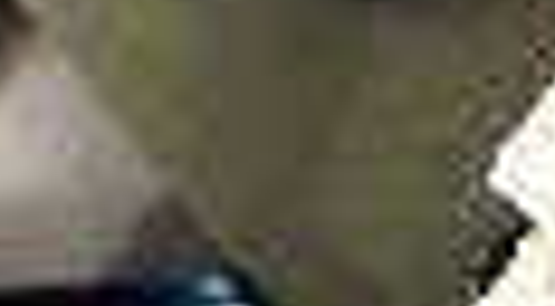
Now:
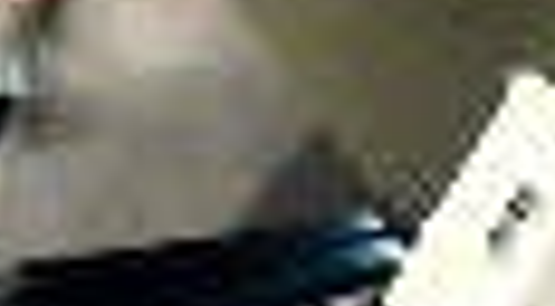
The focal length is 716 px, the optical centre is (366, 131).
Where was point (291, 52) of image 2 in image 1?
[137, 123]
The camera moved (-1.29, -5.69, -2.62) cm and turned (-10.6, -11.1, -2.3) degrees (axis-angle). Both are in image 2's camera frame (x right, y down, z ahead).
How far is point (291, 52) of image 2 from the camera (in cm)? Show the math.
In image 1: (137, 123)
Lens distortion: too large to triangulate
Depth ≈ 53.7 cm
